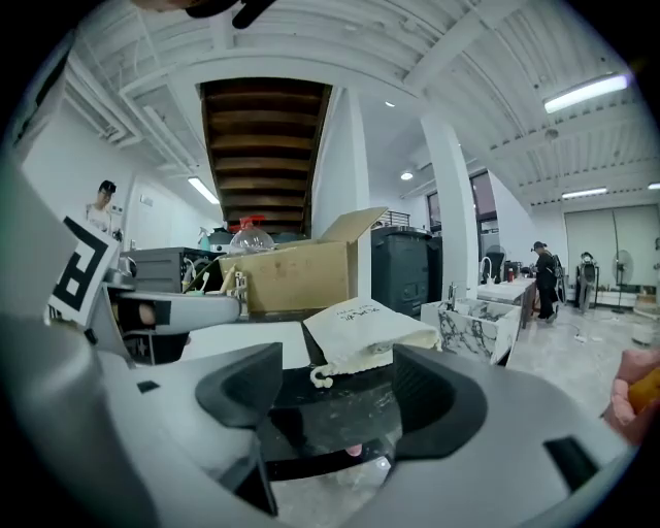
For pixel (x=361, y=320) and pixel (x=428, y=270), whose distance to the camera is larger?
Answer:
pixel (x=428, y=270)
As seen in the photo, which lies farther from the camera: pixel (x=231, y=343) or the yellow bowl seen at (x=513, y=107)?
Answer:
not visible
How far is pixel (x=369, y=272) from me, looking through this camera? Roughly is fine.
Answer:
968 mm
